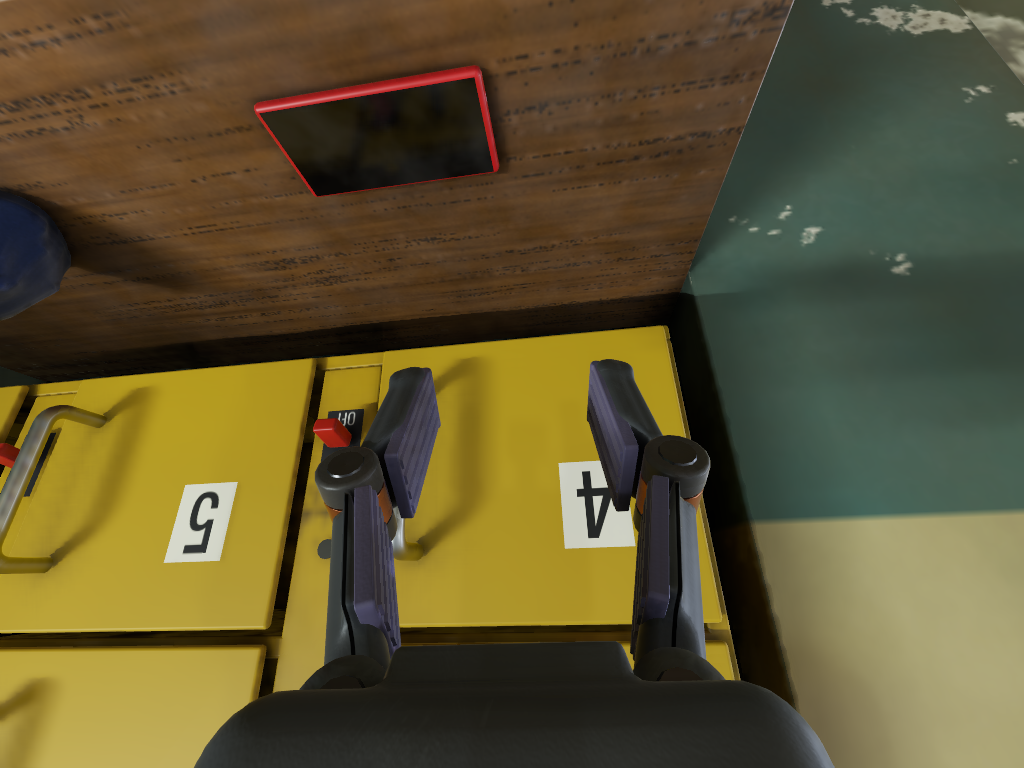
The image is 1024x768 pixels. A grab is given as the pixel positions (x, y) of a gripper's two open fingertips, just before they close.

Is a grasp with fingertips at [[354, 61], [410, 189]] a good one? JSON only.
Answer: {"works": true}

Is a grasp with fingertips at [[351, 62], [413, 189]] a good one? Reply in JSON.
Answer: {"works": true}

